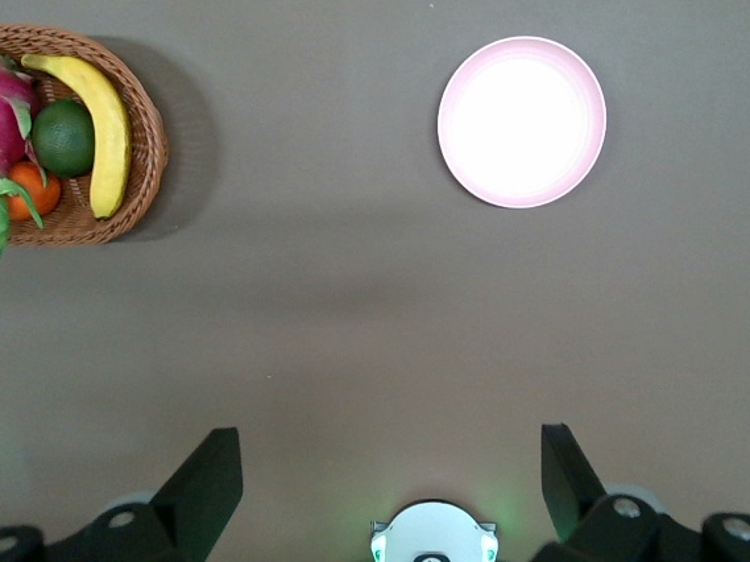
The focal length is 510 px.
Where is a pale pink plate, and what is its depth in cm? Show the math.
Location: (522, 123)
Endpoints: (521, 36), (521, 207)
Span in the image = 207 - 36 = 171 px
Real span ≈ 19.9 cm
Distance from the camera = focal length · real span / span in the image = 510 · 19.9 / 171 = 59.4 cm
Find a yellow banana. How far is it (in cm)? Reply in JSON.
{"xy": [98, 120], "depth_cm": 56.9}
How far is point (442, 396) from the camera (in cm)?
70.6
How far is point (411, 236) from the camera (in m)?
0.66
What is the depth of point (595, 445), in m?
0.71
